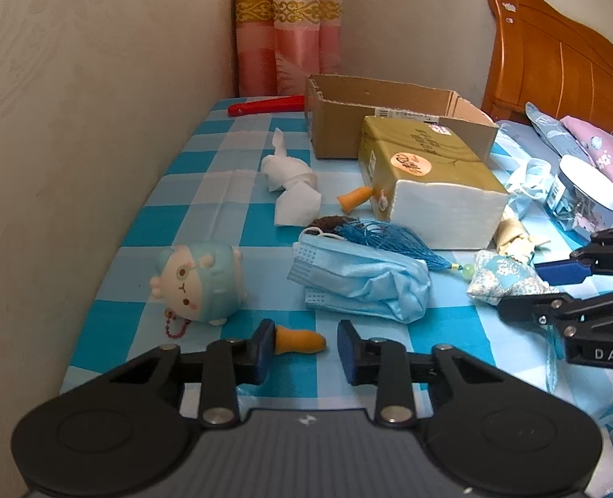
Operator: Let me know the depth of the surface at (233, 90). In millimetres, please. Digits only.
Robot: 603
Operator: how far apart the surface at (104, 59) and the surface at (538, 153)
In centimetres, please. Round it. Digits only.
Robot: 110
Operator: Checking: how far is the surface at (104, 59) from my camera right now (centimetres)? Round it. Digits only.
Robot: 16
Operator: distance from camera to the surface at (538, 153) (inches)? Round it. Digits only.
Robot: 29
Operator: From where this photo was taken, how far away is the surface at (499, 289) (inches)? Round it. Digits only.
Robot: 7
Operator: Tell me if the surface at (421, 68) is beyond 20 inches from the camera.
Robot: Yes.
